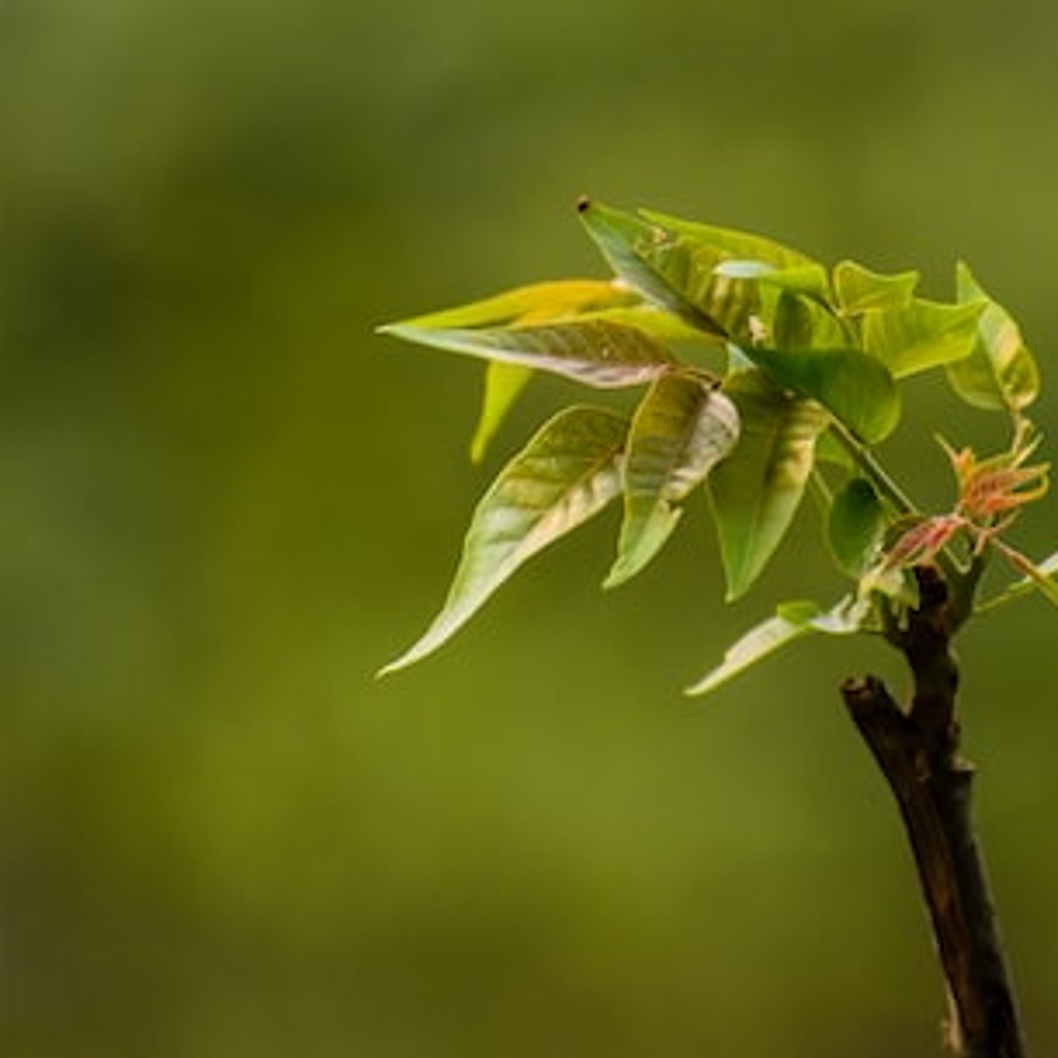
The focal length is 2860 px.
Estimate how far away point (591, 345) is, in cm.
53.9
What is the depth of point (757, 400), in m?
0.531
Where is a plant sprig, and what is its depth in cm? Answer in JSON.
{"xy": [744, 421], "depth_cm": 52.8}
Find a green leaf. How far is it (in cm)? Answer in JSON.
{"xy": [560, 348], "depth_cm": 53.7}
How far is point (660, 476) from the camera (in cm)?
51.6
